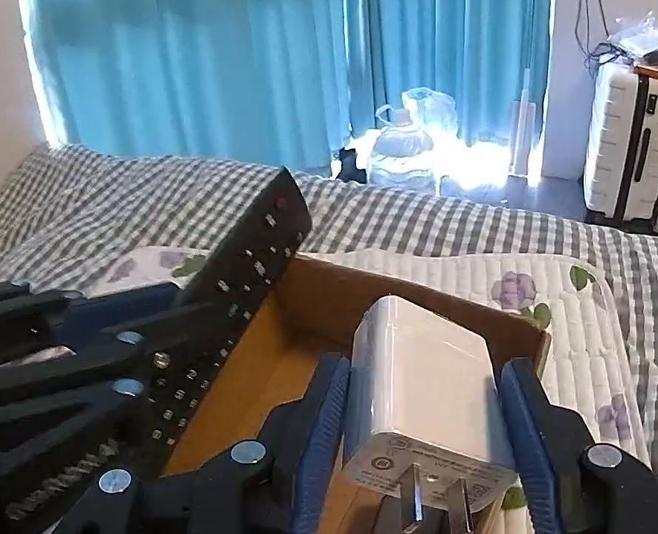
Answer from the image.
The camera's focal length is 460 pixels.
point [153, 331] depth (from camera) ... 5.3 inches
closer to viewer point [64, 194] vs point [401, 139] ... point [64, 194]
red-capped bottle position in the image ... not in frame
